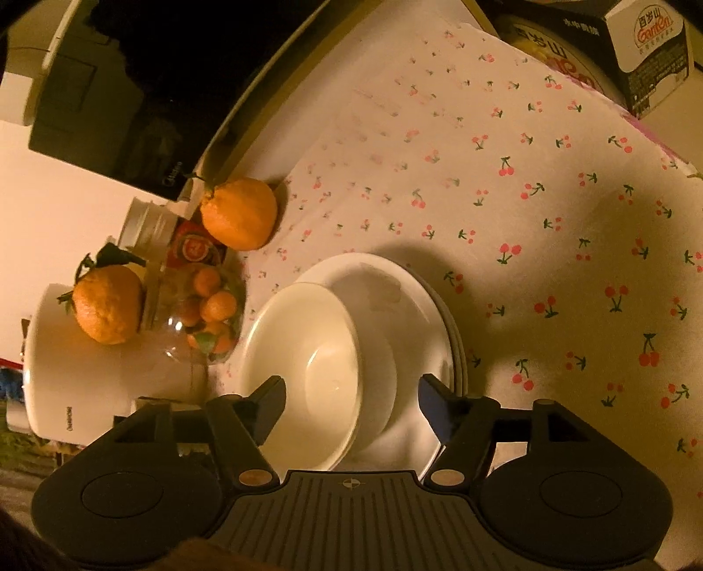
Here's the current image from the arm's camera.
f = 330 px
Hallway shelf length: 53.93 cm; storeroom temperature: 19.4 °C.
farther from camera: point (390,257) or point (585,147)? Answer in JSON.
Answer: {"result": "point (390,257)"}
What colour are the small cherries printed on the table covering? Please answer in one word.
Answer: Red
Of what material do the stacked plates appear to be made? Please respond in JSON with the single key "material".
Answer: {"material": "ceramic"}
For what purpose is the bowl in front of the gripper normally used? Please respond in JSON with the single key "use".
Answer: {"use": "holding food"}
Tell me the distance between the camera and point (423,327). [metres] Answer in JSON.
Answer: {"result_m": 0.180}
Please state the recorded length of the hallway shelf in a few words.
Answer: 53.93 cm
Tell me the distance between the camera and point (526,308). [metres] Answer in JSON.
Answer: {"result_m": 0.172}
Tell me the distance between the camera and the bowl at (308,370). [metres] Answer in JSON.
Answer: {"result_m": 0.231}
